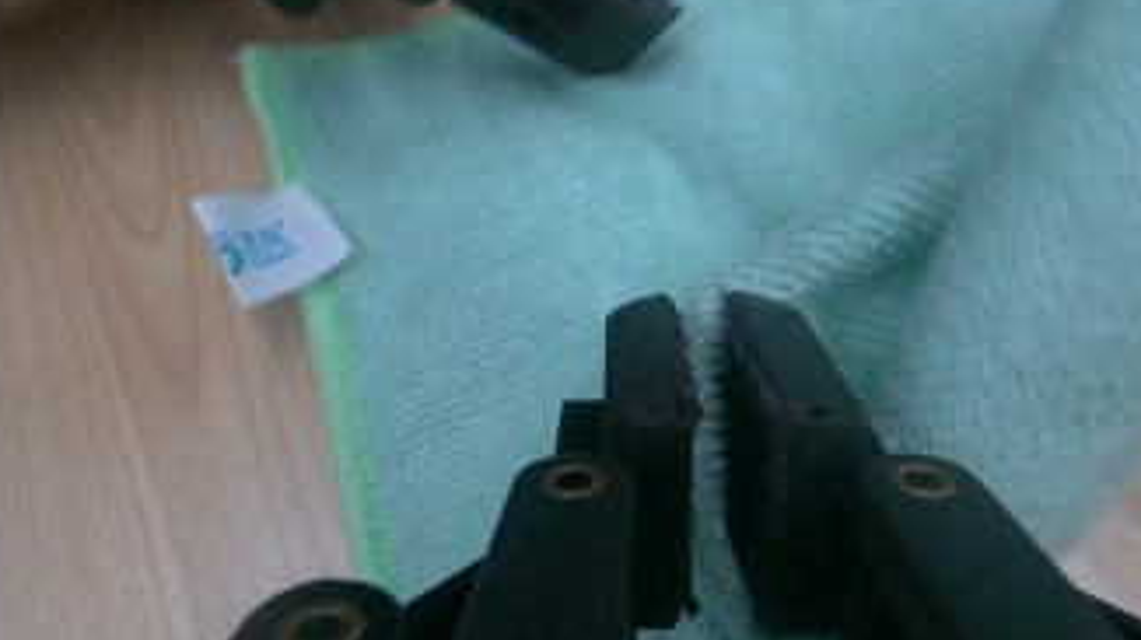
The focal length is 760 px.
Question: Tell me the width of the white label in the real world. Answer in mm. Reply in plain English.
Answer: Close to 24mm.

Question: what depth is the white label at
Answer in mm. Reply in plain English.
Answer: Somewhere near 155mm.

